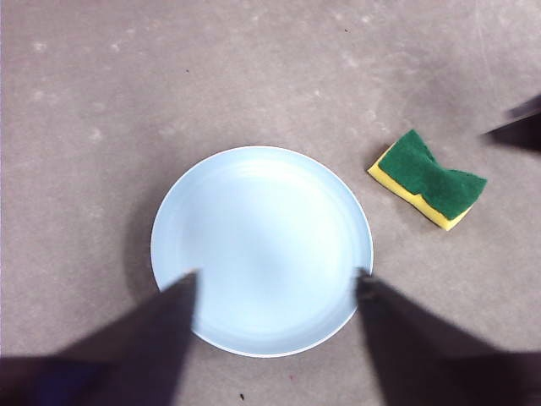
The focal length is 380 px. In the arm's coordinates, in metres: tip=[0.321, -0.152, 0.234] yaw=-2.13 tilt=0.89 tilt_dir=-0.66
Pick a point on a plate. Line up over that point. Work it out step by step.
Plate: at (262, 249)
Spot straight below the gripper: (245, 366)
Gap right in the image ≈ 0.012 m
Gap up in the image ≈ 0.102 m
Image right, in the arm's axes = (cos(yaw), sin(yaw)) = (cos(-2.13), sin(-2.13)) = (-0.531, -0.848)
Image up, in the arm's axes = (-sin(yaw), cos(yaw)) = (0.848, -0.531)
Move = gap right · image right + gap up · image up = 0.012 · (-0.531, -0.848) + 0.102 · (0.848, -0.531) = (0.080, -0.064) m
New position = tip + move = (0.321, -0.152) + (0.080, -0.064) = (0.401, -0.216) m
Distance to move = √(0.080² + (-0.064)²) = 0.102 m
Lined up to begin with (within 0.02 m)? 0.102 ≥ 0.02, so no
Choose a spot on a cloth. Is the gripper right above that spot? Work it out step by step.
Cloth: at (428, 178)
Spot straight below the gripper: (245, 366)
Gap right in the image ≈ 0.180 m
Gap up in the image ≈ 0.175 m
Image right, in the arm's axes = (cos(yaw), sin(yaw)) = (cos(-2.13), sin(-2.13)) = (-0.531, -0.848)
Image up, in the arm's axes = (-sin(yaw), cos(yaw)) = (0.848, -0.531)
Move = gap right · image right + gap up · image up = 0.180 · (-0.531, -0.848) + 0.175 · (0.848, -0.531) = (0.053, -0.246) m
New position = tip + move = (0.321, -0.152) + (0.053, -0.246) = (0.374, -0.398) m
Distance to move = √(0.053² + (-0.246)²) = 0.252 m
Lined up (within 0.02 m)? 0.252 ≥ 0.02, so no
